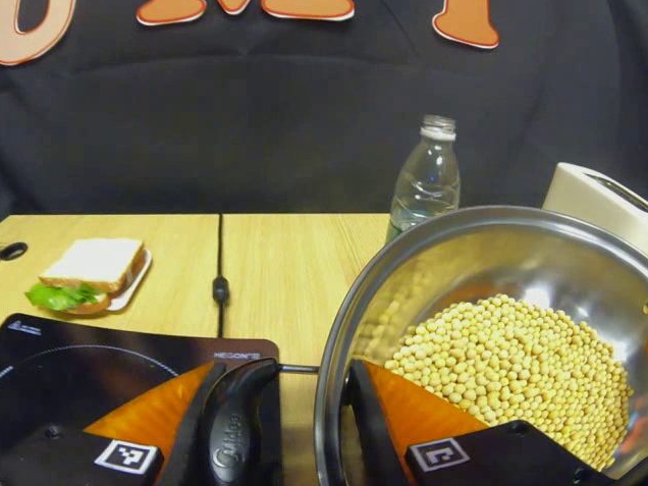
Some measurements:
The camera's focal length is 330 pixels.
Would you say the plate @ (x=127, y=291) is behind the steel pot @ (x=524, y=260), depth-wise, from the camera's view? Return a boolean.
true
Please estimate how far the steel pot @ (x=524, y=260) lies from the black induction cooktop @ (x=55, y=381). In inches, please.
14.7
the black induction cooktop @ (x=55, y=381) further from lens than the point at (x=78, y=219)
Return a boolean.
false
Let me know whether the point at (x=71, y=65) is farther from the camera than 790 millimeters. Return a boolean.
false
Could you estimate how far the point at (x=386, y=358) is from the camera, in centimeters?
18.7
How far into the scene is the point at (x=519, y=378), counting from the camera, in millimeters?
165
